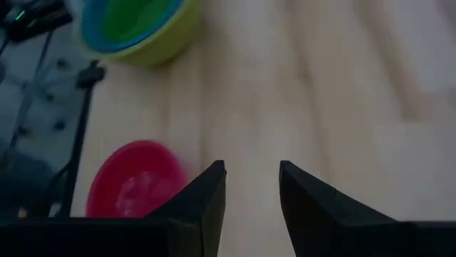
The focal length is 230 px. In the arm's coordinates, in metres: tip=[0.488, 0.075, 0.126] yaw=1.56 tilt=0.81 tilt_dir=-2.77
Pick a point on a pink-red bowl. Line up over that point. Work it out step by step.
Pink-red bowl: at (133, 183)
Spot straight below the gripper: (290, 196)
Error right in the image ≈ -0.170 m
Error up in the image ≈ 0.017 m
Image right, in the arm's axes = (cos(yaw), sin(yaw)) = (cos(1.56), sin(1.56)) = (0.011, 1.000)
Image up, in the arm's axes = (-sin(yaw), cos(yaw)) = (-1.000, 0.011)
Move = error right × image right + error up × image up = -0.170 × (0.011, 1.000) + 0.017 × (-1.000, 0.011) = (-0.019, -0.170) m
Target = tip + move = (0.488, 0.075) + (-0.019, -0.170) = (0.469, -0.095) m
Length of the move = √((-0.019)² + (-0.170)²) = 0.171 m
Already lined up (within 0.02 m)? 0.171 ≥ 0.02, so no
